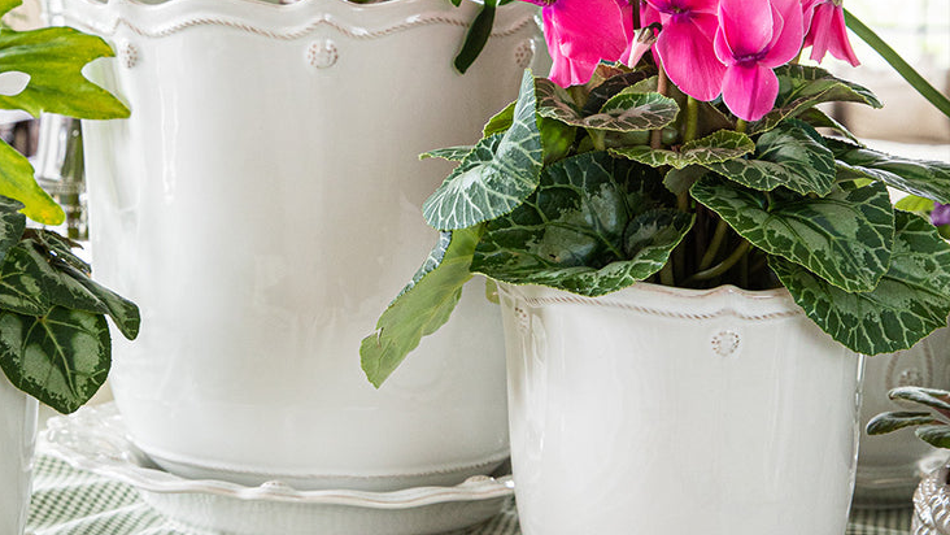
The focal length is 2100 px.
What's the distance to the white ceramic saucer seen at column 275, row 500 from the camera position?
about 1036 mm
Say the depth of the surface at column 109, row 207.
about 1088 mm
Any idea how far the white ceramic saucer seen at column 275, row 500 is from the surface at column 109, row 207?
about 174 mm
